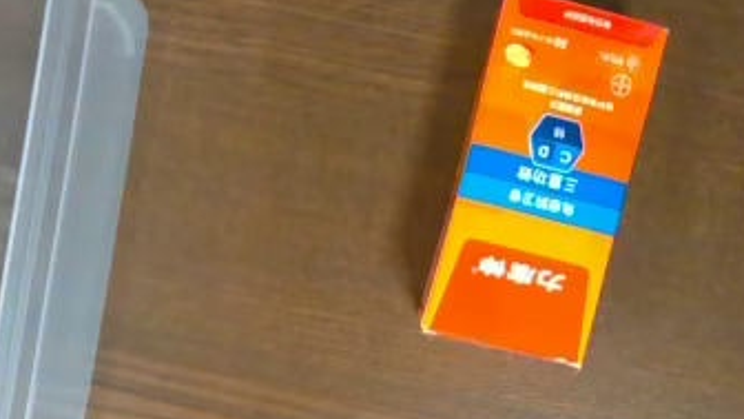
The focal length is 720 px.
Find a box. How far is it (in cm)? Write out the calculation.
Position in the image: (574, 58)
Edges: (499, 347), (587, 8)
Span in the image = √((587 - 499)² + (347 - 8)²) = 350 px
True span ≈ 14.2 cm
Depth = focal length × true span / span in the image = 720 × 14.2 / 350 = 29.2 cm
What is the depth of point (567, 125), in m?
0.292
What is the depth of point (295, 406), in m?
0.331
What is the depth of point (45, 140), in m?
0.227
